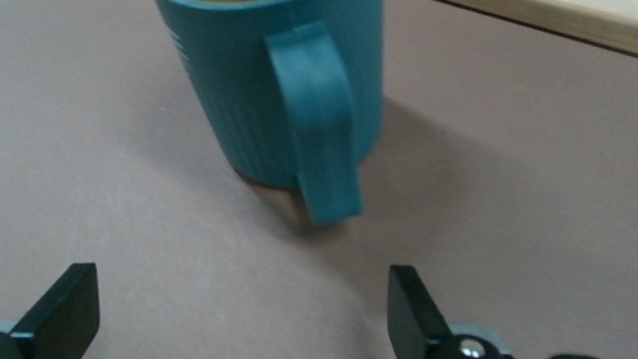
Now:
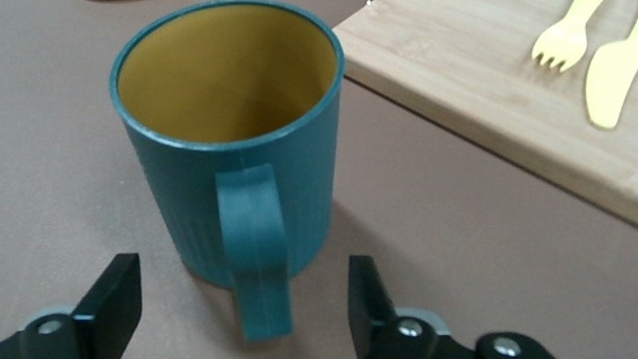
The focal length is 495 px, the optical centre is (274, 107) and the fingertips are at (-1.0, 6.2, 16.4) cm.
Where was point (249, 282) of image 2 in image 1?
[316, 149]
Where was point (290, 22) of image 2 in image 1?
out of view
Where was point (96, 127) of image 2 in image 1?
[127, 63]
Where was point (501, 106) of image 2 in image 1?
out of view
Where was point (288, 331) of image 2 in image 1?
[358, 211]
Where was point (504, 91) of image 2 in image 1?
out of view
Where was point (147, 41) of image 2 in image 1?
out of view
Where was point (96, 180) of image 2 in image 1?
[136, 110]
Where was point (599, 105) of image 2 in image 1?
out of view
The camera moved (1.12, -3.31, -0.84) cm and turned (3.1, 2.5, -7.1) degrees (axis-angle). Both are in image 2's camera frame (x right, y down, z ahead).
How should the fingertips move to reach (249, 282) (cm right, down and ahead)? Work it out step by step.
Same point in image 1: (316, 149)
Lens distortion: small
Corrected for the turn = (316, 149) rotated by (-3.1, -2.5, 7.1) degrees = (287, 179)
Shift in y = 179 − 282 = -103 px
Pixels from centre = 179 − 107 = 72 px
Depth = (focal length × move down − pixels from centre × move ahead) ÷ shift = (495 × (-3.31) − 72 × (-0.84)) ÷ (-103) = (-1638.45 − (-60.48)) ÷ (-103) = -1577.97 ÷ (-103) = 15.3 cm
Right of the camera = (x − centre x) × depth ÷ focal length = (249 − 274) × 15.3 ÷ 495 = -0.8 cm
Down from the camera = (y − centre y) × depth ÷ focal length = (282 − 107) × 15.3 ÷ 495 = 5.4 cm
From the fingertips = (right, down, depth) − fingertips = (-0.8, 5.4, 15.3) − (-1.0, 6.2, 16.4) = (0.2, -0.8, -1.1) cm
Between the fingers? yes
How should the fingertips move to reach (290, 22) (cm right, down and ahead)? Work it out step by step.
Same point in image 1: out of view, so can't triangulate
Estimated depth ≈ 19.9 cm
Right of the camera = (x − centre x) × depth ÷ focal length = (290 − 274) × 19.9 ÷ 495 = 0.6 cm
Down from the camera = (y − centre y) × depth ÷ focal length = (22 − 107) × 19.9 ÷ 495 = -3.4 cm
From the fingertips = (right, down, depth) − fingertips = (0.6, -3.4, 19.9) − (-1.0, 6.2, 16.4) = (1.6, -9.6, 3.5) cm
Between the fingers? no
